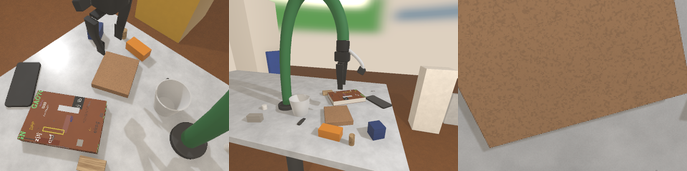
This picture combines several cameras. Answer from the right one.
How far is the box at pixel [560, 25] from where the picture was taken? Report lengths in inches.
It's about 7.7 in away.
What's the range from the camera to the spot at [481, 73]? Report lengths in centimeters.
20.5 cm or so.
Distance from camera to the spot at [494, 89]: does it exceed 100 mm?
Yes.
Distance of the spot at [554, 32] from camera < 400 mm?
Yes.
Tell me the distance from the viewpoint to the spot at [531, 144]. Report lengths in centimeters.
The depth is 26.5 cm.
